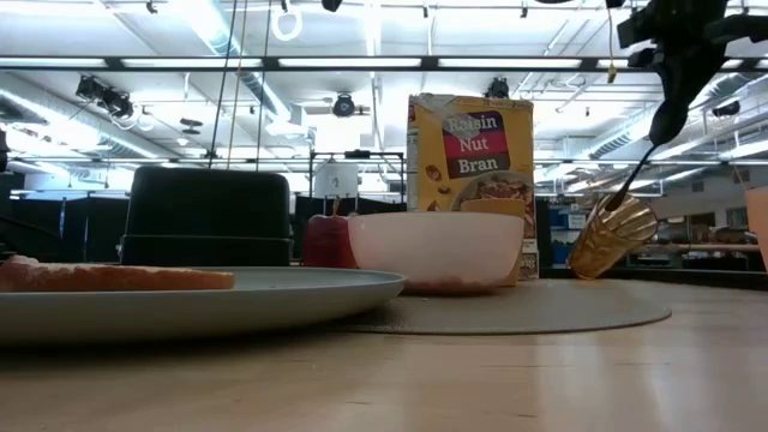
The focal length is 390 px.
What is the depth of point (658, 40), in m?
0.51
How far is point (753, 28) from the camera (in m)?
0.40
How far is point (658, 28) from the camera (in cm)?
46.7
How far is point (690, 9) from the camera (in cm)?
45.7
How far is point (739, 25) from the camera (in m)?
0.40
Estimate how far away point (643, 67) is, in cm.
57.5
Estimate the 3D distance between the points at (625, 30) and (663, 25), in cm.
3.9
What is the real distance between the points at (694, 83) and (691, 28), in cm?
6.5
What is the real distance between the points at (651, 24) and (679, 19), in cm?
3.9
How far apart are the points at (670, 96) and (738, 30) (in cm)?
11.1
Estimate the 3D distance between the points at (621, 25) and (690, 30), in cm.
7.4
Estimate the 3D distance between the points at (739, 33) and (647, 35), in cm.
8.9
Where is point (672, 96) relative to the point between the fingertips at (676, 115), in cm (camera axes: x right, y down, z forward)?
-0.5, -2.4, -0.1
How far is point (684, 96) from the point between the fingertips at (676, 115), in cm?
2.6
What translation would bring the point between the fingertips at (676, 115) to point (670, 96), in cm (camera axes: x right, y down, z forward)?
-0.8, -2.5, -0.1
